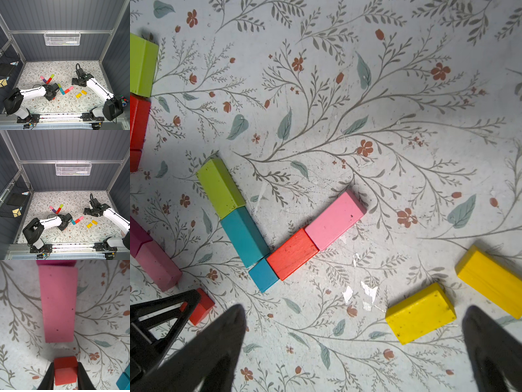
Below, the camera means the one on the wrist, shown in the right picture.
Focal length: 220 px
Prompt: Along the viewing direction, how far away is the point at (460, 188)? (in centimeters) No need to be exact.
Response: 19cm

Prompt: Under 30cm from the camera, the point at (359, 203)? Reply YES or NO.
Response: YES

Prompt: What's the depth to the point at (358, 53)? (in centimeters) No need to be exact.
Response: 20cm

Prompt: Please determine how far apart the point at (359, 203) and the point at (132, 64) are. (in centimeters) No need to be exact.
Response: 31cm

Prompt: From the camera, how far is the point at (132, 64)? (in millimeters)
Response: 291mm

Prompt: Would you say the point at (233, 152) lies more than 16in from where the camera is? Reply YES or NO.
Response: NO

